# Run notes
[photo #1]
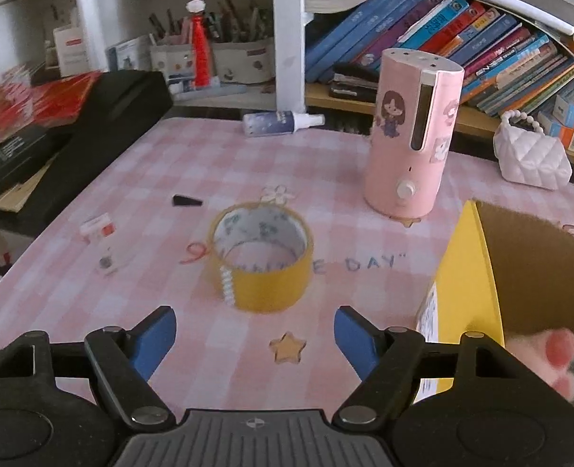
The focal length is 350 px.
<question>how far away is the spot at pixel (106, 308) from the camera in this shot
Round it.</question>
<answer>~0.27m.</answer>
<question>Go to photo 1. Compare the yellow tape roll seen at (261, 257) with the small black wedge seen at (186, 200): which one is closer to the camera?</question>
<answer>The yellow tape roll.</answer>
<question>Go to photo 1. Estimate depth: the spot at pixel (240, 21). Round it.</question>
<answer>~0.63m.</answer>
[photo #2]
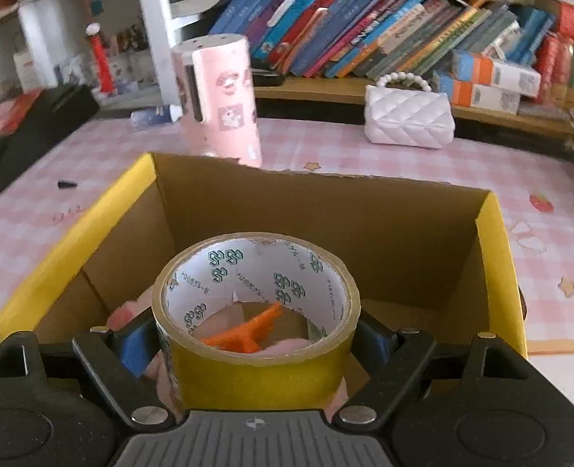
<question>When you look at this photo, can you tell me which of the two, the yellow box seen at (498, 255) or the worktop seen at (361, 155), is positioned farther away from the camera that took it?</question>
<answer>The worktop.</answer>
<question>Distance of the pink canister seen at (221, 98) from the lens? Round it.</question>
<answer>~0.34m.</answer>
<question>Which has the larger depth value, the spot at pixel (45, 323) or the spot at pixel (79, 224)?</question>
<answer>The spot at pixel (79, 224).</answer>
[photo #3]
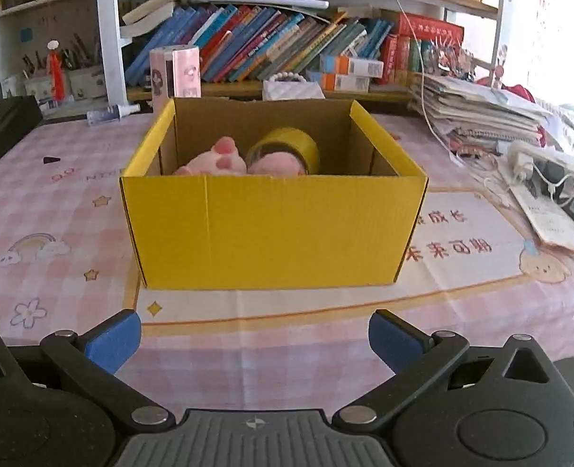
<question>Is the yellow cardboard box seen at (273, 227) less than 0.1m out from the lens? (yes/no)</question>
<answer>No.</answer>
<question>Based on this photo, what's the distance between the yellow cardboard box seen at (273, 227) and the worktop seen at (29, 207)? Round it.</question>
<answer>~0.36m.</answer>
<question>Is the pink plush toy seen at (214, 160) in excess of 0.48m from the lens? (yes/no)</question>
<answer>No.</answer>
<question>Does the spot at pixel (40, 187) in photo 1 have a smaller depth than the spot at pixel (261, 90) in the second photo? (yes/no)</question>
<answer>Yes.</answer>
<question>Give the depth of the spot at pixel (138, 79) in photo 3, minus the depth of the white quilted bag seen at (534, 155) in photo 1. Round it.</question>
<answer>0.32m.</answer>
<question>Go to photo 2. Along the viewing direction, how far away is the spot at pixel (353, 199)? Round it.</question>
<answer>~0.22m.</answer>
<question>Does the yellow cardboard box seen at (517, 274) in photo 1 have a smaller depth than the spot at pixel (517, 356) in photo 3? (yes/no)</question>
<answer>No.</answer>
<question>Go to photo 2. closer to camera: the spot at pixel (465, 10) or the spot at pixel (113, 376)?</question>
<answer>The spot at pixel (113, 376).</answer>
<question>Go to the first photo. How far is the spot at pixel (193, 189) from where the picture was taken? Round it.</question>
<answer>~0.40m.</answer>
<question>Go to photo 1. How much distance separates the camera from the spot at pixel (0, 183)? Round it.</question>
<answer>~0.36m.</answer>
